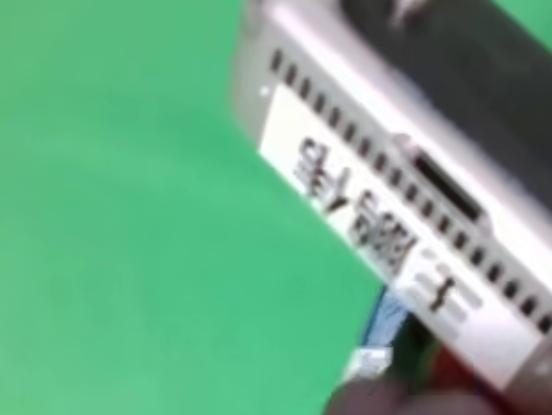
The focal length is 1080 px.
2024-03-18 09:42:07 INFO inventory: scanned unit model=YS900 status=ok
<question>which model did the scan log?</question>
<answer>YS900</answer>
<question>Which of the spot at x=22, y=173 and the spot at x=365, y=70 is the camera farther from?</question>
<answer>I think the spot at x=22, y=173.</answer>
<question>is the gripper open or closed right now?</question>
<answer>Can't tell from this view</answer>
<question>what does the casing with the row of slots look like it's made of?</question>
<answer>It looks like hard plastic or metal, but the blur makes it hard to say which.</answer>
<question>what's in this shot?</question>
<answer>A blurry close-up of a tilted grey device with a row of slots and a white label with black markings, over a plain green background, with some blue, silver and red bits near the bottom.</answer>
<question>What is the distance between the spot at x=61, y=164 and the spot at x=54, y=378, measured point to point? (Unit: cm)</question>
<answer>roughly 8.5 cm</answer>
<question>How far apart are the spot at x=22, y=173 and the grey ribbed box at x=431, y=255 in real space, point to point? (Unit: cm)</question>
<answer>Around 32.5 cm, point to point.</answer>
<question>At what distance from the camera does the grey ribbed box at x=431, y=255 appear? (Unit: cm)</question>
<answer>I'd say 13.9 cm.</answer>
